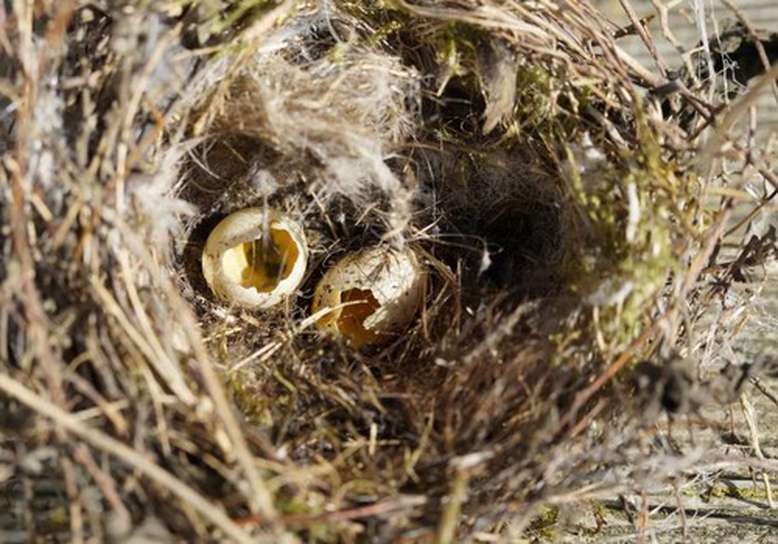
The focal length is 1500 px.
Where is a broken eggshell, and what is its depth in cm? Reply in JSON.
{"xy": [371, 296], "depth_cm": 19.4}
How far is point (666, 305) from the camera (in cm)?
16.8
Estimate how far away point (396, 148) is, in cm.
18.6
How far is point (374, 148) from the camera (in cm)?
18.1
